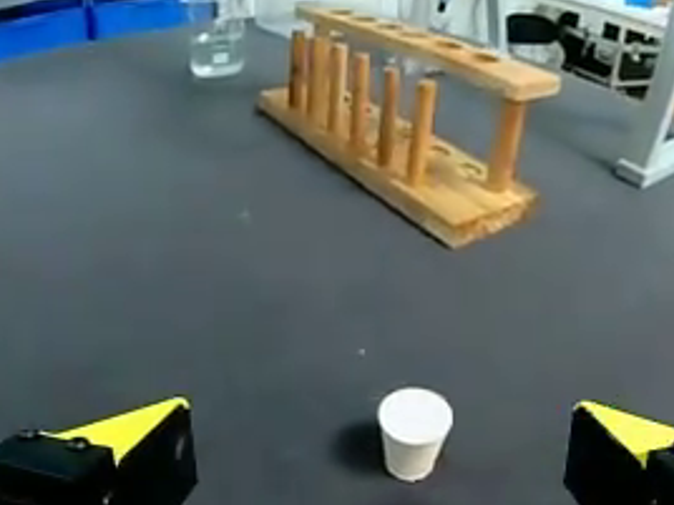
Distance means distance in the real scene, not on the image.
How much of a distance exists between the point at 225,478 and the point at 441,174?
0.214m

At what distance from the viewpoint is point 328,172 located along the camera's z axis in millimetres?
337

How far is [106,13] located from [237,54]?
54.39 inches

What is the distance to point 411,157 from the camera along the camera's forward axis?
28.3 centimetres

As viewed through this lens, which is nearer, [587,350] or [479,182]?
[587,350]

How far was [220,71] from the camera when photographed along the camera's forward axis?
0.516m

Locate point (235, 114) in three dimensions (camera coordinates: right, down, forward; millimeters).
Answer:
(-86, -114, 426)

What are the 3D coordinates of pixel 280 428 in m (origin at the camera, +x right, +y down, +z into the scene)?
(-0.020, 0.061, 0.176)

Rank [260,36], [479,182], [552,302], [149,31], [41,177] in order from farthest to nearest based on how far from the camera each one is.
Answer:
[149,31] → [260,36] → [41,177] → [479,182] → [552,302]

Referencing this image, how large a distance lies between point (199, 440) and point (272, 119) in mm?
300

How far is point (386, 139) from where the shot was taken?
302 millimetres

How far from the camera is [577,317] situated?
221 mm

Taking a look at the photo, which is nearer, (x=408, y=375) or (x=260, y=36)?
(x=408, y=375)

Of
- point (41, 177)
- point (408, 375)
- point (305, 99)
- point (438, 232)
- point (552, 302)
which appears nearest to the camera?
point (408, 375)

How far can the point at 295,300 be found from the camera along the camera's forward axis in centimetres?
23.3

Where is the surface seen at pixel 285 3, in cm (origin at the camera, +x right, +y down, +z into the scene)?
(-7.3, -32.6, 64.5)

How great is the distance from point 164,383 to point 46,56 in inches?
26.15

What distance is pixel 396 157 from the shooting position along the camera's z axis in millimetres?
323

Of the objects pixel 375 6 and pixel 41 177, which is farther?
pixel 375 6

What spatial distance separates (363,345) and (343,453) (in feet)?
0.172

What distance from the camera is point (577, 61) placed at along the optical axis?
3.090m

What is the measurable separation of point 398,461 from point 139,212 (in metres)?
0.212

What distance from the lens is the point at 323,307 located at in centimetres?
23.0
